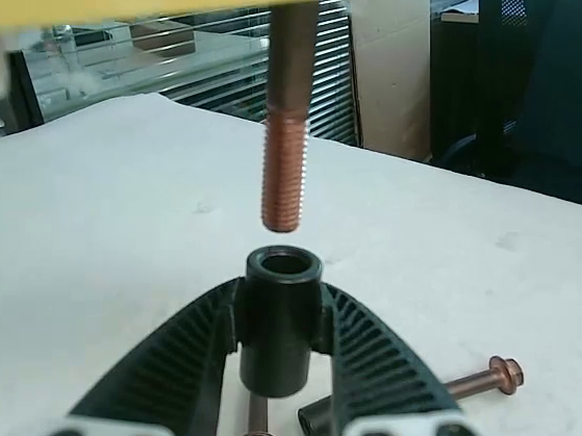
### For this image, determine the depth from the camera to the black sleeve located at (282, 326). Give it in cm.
13.0 centimetres.

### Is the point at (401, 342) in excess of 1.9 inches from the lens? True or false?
True.

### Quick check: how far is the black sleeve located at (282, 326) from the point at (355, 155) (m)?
0.469 metres.

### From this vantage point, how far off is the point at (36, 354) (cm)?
30.8 centimetres.

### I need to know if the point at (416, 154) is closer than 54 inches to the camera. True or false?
False.

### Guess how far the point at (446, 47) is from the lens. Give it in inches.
81.5 inches.

